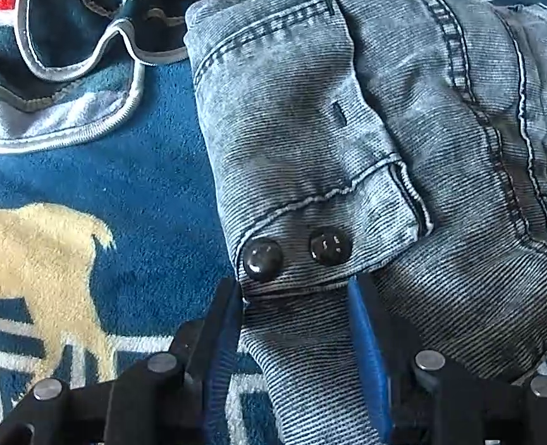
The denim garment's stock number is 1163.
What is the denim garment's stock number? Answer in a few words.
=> 1163
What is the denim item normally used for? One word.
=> Wearing
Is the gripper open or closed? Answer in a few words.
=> It is open.
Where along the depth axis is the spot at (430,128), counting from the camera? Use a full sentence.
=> The scene depth at the spot at (430,128) is 0.128 metres.
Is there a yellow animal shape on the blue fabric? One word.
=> Yes
